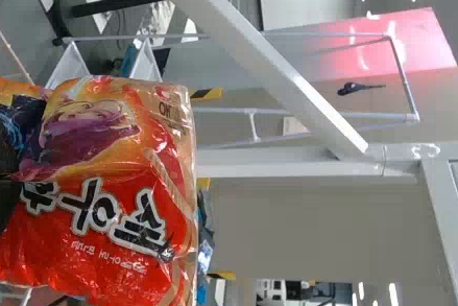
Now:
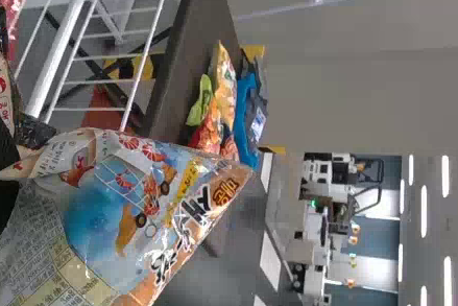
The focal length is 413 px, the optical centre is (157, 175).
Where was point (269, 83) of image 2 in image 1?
[215, 215]
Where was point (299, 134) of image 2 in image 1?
[248, 261]
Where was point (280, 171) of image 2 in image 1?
[234, 290]
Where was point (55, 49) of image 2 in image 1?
out of view
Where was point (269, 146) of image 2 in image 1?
[218, 272]
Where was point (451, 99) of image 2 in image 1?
[386, 230]
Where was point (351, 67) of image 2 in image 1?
[291, 199]
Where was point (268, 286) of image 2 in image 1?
out of view
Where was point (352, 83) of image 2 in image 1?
[293, 213]
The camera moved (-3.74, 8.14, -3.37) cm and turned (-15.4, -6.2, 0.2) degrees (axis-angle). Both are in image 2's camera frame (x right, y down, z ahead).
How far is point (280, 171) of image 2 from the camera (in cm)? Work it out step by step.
In image 1: (234, 290)
Lens distortion: small
Corrected for the turn = (234, 290) rotated by (15.4, 6.2, -0.2) degrees = (278, 177)
Disparity in y = 177 - 171 = 6 px, too small to triangulate
Depth by eye ≈ 626.4 cm
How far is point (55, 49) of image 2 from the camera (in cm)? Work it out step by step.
In image 1: out of view, so can't triangulate
Depth by eye ≈ 38.1 cm
